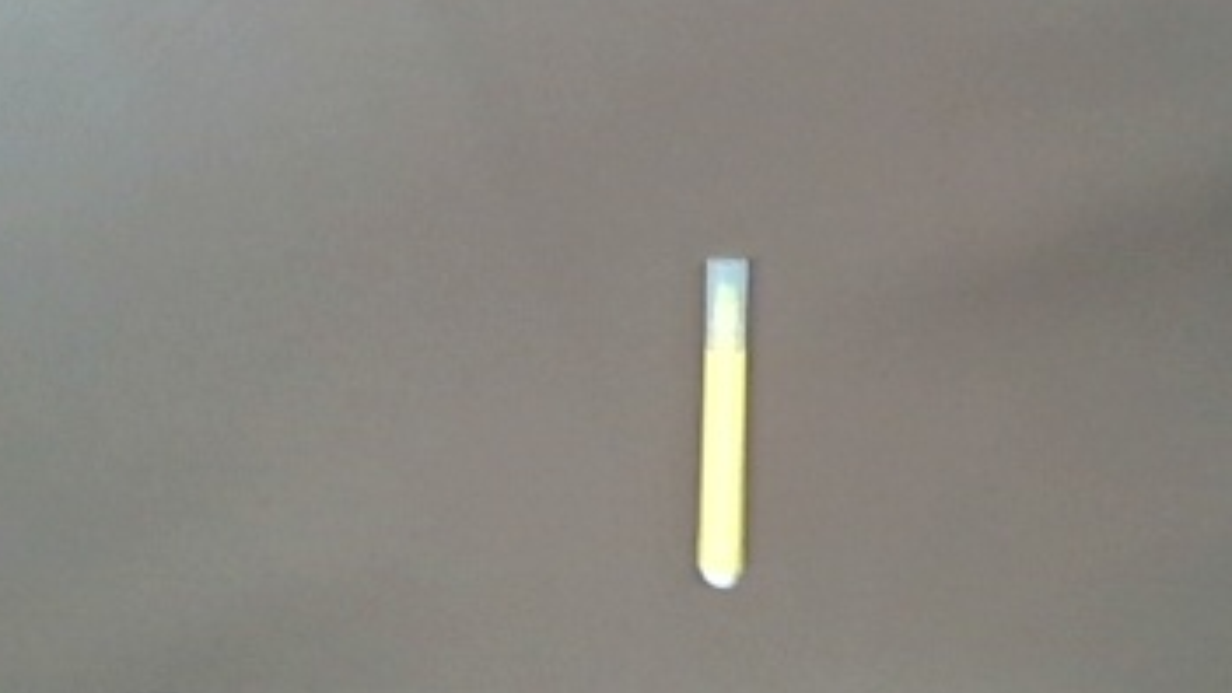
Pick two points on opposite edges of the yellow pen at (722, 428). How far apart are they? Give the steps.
Actual span: about 13.2 cm
Edge pixels: (720, 586), (726, 260)
Apparent span = sqrt((726 - 720)^2 + (586 - 260)^2) = 326 px
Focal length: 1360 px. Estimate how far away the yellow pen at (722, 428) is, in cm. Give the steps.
Distance from the camera = focal length * actual span / apparent span = 1360 * 13.2 / 326 = 55.1 cm
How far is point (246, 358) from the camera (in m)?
0.518
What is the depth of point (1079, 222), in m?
0.508
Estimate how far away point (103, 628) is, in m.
0.543
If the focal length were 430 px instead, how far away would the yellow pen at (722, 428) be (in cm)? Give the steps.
Distance from the camera = focal length * actual span / apparent span = 430 * 13.2 / 326 = 17.4 cm
